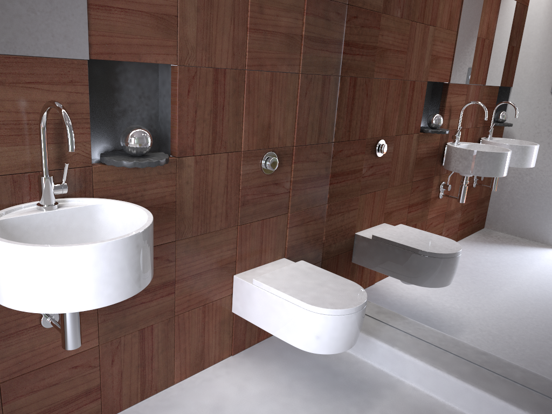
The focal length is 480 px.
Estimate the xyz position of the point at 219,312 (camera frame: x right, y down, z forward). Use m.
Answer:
(-0.25, 0.46, 2.07)

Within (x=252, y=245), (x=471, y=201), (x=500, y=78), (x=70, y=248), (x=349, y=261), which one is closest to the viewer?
(x=70, y=248)

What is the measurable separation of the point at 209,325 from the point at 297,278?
0.43 meters

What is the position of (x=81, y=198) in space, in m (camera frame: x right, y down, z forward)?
(-0.59, -0.03, 1.45)

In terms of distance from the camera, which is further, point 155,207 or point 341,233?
point 341,233

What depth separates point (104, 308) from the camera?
1645 mm

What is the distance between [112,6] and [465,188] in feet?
4.80

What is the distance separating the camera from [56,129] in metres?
1.38

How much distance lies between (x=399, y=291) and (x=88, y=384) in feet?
4.53

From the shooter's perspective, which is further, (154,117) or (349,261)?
(349,261)

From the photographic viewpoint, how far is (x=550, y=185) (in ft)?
5.71

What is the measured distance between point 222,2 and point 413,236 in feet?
4.14

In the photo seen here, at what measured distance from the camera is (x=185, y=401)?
1.89 m

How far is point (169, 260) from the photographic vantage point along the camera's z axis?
1801mm

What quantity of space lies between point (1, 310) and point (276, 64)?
4.34ft

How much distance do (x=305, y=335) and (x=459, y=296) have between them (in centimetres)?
71

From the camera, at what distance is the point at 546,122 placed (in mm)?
1716

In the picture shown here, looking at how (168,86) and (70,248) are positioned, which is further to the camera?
(168,86)

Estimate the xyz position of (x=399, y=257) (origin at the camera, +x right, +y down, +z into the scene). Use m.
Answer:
(0.57, 0.24, 2.22)

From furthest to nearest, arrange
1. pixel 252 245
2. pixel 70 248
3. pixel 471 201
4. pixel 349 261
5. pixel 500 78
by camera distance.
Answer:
pixel 349 261
pixel 252 245
pixel 471 201
pixel 500 78
pixel 70 248

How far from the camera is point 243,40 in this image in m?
1.81

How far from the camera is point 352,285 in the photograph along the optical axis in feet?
6.56

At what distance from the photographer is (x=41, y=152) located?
51.9 inches
